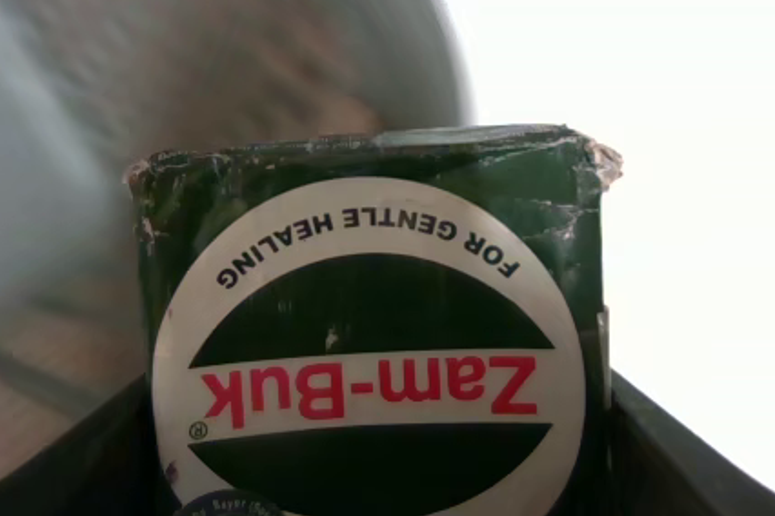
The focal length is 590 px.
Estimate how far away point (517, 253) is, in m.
0.073
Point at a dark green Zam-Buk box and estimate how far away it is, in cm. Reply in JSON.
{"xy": [372, 266], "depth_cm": 7.4}
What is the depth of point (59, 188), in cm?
32.8
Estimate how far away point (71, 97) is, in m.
0.335
